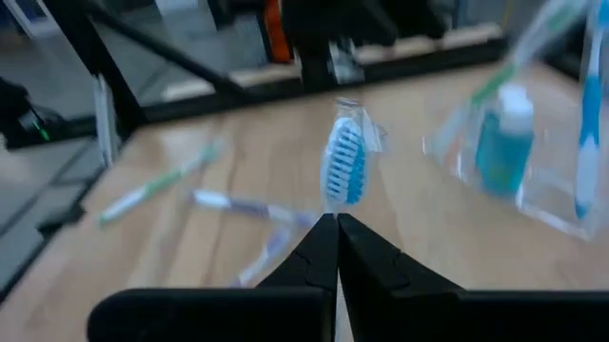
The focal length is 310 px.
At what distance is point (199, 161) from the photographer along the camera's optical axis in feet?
1.494

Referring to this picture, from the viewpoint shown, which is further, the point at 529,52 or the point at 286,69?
the point at 286,69

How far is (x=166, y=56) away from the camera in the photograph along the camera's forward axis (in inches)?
19.84

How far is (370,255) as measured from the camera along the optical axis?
0.073 metres

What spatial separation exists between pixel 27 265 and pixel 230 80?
0.383 m

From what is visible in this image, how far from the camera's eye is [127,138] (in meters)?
0.568

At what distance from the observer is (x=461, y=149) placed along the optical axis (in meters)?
0.356

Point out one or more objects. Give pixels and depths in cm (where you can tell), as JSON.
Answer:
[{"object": "teal tube", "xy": [500, 142], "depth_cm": 27.5}, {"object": "blue toothbrush", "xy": [344, 164]}]

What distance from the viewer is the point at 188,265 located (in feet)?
1.031

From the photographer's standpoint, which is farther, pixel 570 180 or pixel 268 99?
pixel 268 99

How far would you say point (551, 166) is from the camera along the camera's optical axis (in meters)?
0.318

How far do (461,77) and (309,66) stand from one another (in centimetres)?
25.1

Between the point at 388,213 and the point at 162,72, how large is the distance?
352.6cm

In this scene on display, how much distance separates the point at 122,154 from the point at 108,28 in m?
0.201

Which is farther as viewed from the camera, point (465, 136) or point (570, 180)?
point (465, 136)

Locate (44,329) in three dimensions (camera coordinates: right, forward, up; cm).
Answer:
(-24.7, 28.8, -14.8)

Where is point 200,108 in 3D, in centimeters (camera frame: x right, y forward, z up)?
(-19.4, 56.5, 11.7)

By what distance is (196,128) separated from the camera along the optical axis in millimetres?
545
